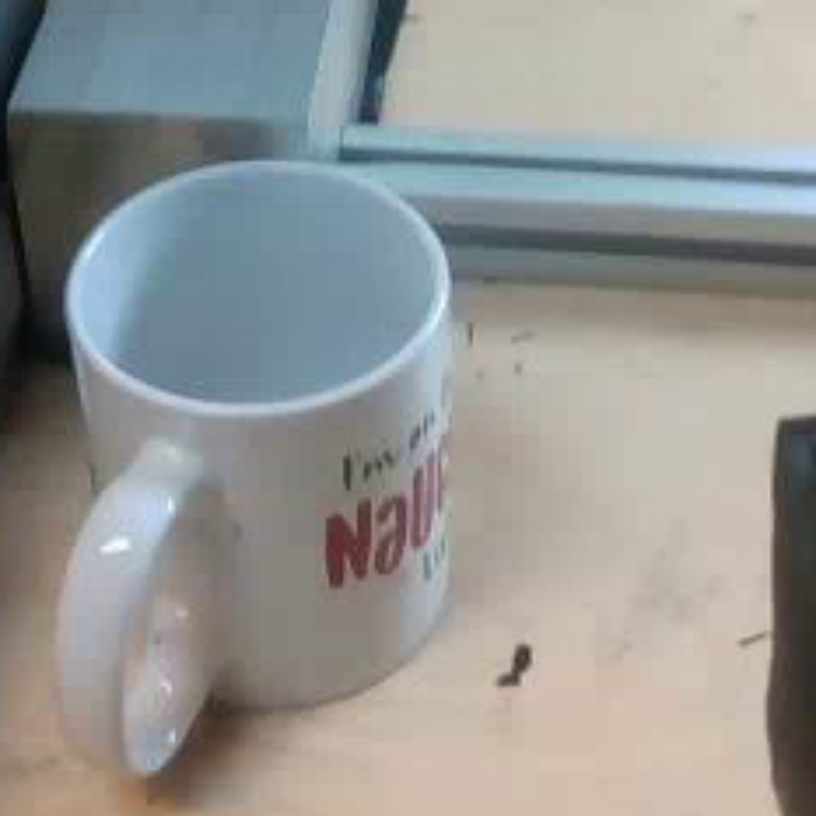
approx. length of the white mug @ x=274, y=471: 120 mm
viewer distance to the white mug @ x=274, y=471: 427 mm
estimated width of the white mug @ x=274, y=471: 74 mm
